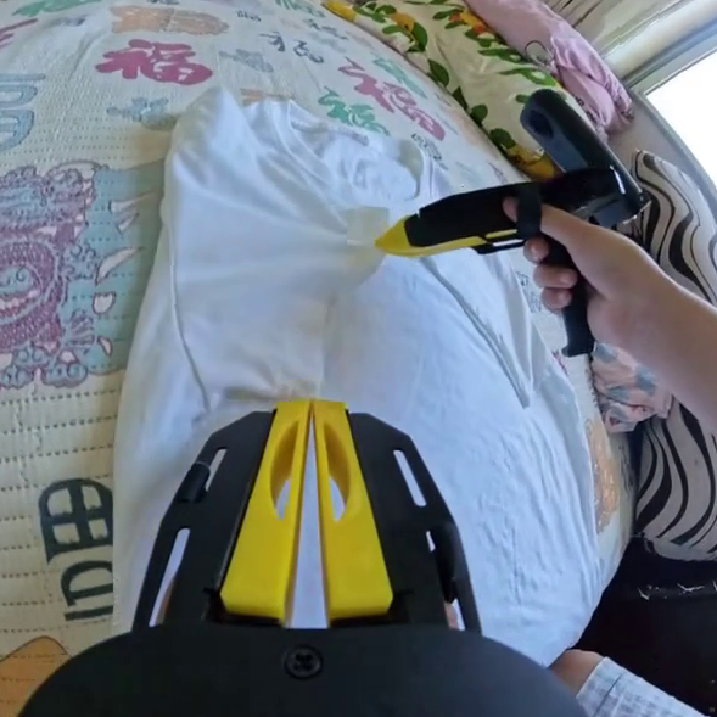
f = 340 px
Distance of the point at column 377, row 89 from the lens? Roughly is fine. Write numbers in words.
forty-four centimetres
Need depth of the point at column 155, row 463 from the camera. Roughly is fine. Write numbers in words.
thirteen centimetres
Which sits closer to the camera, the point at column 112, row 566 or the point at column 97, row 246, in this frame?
the point at column 112, row 566
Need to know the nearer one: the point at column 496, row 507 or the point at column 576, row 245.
the point at column 576, row 245
